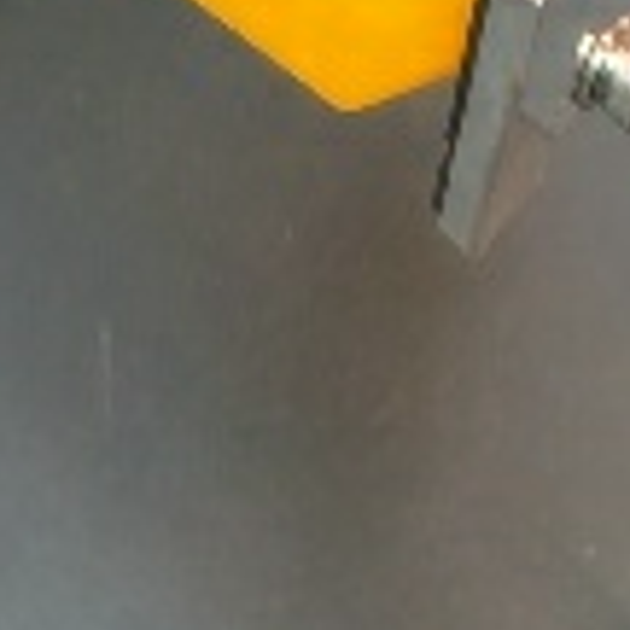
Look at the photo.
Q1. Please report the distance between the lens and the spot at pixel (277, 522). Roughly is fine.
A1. 18 cm or so.

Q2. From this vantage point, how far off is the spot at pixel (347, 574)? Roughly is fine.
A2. It's about 17 cm away.

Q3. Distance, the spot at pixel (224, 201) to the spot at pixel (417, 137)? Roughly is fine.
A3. Close to 5 cm.

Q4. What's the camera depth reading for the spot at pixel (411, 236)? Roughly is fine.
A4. Maybe 21 cm.

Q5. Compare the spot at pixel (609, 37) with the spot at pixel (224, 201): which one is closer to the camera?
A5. I'd say the spot at pixel (609, 37).

